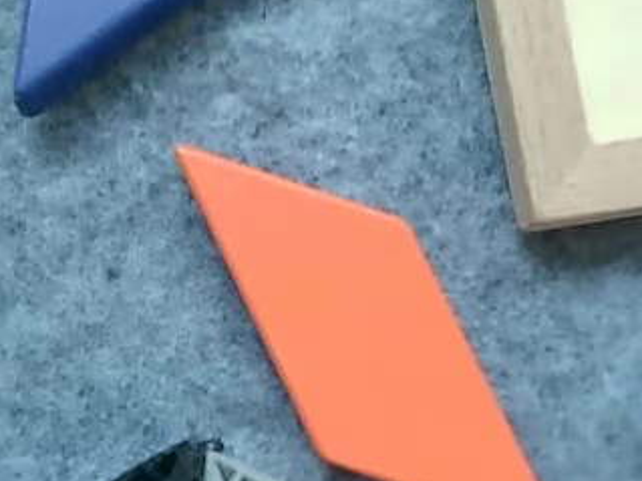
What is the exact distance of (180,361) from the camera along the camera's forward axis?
0.131 metres

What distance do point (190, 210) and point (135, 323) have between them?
1.8 cm

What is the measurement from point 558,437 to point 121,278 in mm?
67

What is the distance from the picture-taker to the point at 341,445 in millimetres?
120

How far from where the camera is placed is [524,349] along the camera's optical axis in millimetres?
132

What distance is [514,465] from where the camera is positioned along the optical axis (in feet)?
0.397

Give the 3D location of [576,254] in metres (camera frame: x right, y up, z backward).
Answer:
(0.037, -0.002, -0.135)

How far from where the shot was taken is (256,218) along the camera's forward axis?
0.124 metres

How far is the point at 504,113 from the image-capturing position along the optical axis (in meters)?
0.132

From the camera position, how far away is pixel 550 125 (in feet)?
0.422

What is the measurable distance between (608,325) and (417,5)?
5.4 cm

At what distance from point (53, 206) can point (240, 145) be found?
0.029 m

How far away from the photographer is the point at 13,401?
129 millimetres

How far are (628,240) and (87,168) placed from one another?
0.079 m

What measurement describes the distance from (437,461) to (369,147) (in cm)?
4.6

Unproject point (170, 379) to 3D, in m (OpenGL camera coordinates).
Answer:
(-0.022, -0.020, -0.130)

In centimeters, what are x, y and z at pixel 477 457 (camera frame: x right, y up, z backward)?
(2.1, -2.9, -12.1)

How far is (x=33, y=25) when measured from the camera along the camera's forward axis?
0.422 ft
